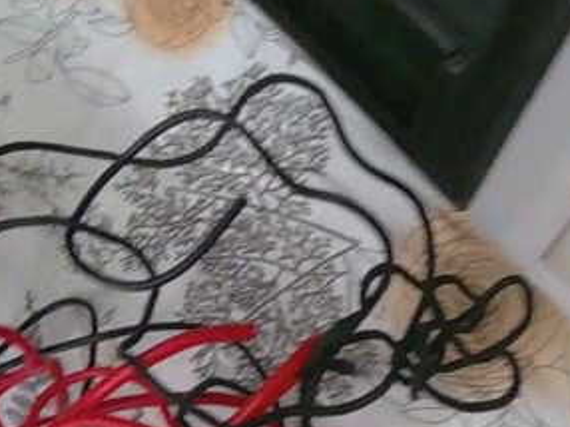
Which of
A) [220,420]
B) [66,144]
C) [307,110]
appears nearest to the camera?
[220,420]

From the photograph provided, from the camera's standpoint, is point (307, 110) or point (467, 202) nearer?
point (467, 202)

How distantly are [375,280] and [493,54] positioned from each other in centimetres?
6.7

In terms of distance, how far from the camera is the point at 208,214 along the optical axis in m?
0.187

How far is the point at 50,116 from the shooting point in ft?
0.681

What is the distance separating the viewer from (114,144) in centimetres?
19.9

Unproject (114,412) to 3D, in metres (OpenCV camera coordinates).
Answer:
(-0.039, 0.045, 0.177)

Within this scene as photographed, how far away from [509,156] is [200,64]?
0.318 feet

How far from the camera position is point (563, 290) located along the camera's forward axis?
123mm

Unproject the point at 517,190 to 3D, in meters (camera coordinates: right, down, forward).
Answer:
(0.036, -0.004, 0.121)

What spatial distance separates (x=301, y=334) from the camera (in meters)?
0.173

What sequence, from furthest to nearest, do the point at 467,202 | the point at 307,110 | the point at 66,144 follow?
the point at 66,144, the point at 307,110, the point at 467,202

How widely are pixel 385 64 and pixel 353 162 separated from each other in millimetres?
41

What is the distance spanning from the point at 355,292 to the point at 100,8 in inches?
4.01

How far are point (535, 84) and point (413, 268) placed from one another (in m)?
0.064

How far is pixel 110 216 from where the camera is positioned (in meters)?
0.196

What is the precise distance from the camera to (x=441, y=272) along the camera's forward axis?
165 millimetres

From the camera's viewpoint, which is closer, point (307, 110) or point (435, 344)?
point (435, 344)

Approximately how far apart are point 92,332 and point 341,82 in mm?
89

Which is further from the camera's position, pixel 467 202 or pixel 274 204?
pixel 274 204

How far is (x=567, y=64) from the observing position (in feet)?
0.345

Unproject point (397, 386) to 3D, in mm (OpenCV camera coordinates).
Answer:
(24, 37, 163)

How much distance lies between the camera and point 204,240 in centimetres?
18.6
